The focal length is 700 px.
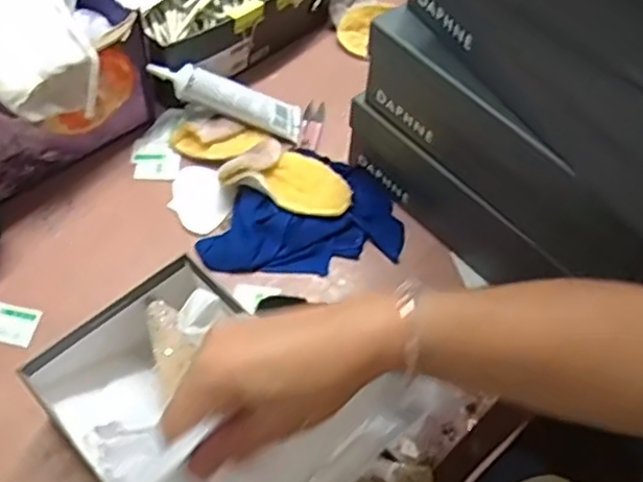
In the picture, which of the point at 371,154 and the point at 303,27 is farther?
the point at 303,27

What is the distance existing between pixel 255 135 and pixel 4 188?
0.835 ft

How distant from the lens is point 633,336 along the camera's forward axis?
14.42 inches

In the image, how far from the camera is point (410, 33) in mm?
586

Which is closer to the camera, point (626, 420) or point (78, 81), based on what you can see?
point (626, 420)

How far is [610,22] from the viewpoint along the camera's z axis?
402 mm

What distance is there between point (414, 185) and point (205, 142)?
226 millimetres

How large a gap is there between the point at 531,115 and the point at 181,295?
0.311 metres

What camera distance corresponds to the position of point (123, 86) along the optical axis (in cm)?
70.1

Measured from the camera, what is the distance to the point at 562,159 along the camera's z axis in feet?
1.680

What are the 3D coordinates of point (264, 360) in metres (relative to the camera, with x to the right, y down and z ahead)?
(-0.029, 0.059, 0.352)

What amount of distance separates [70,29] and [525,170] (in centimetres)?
41.9

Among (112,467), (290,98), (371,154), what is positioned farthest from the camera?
(290,98)

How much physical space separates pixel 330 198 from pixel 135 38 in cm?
24.7

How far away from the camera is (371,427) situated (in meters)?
0.456

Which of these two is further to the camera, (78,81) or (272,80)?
(272,80)

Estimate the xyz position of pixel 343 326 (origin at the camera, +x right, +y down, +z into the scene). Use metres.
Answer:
(0.011, 0.043, 0.355)

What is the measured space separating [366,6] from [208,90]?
0.811ft

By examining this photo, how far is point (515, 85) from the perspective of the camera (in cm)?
51.9

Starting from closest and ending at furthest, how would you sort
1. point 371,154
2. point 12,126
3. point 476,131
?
point 476,131
point 12,126
point 371,154

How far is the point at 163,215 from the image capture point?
0.704 metres

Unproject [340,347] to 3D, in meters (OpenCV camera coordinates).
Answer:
(0.010, 0.053, 0.354)

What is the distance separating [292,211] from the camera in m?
0.682
